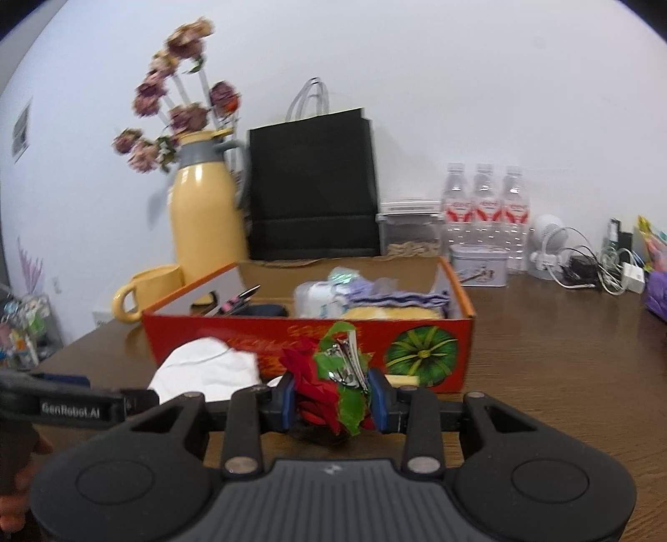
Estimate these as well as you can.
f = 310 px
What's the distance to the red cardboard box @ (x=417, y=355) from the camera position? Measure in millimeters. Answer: The distance from the camera to the red cardboard box @ (x=417, y=355) comes out to 236 millimetres.
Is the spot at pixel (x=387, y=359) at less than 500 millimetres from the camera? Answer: Yes
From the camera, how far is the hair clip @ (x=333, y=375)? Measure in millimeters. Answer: The depth of the hair clip @ (x=333, y=375) is 130 millimetres.
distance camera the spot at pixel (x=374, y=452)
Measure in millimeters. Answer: The spot at pixel (x=374, y=452) lies at roughly 194 millimetres from the camera.
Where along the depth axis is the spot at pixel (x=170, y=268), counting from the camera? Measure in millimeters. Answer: The spot at pixel (x=170, y=268) has a depth from the camera of 513 millimetres.
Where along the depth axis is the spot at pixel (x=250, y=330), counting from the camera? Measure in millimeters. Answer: Seen from the camera, the spot at pixel (x=250, y=330) lies at a depth of 259 millimetres.
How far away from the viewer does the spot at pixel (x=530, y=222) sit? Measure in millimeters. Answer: Seen from the camera, the spot at pixel (x=530, y=222) lies at a depth of 545 millimetres.
